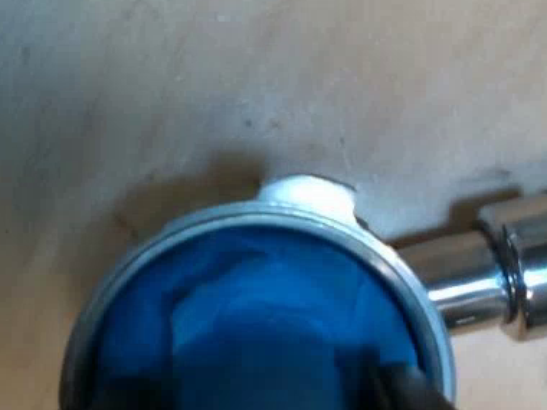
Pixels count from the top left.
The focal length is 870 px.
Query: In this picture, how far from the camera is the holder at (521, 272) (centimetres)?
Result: 15.2 centimetres, roughly.
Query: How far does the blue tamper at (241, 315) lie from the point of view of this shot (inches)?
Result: It's roughly 4.6 inches from the lens.
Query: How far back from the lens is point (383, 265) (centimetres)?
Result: Approximately 12.7 centimetres.
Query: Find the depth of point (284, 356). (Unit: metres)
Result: Its depth is about 0.107 metres.
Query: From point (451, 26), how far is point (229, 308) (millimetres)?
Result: Best guess: 83 millimetres.
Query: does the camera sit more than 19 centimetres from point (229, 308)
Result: no
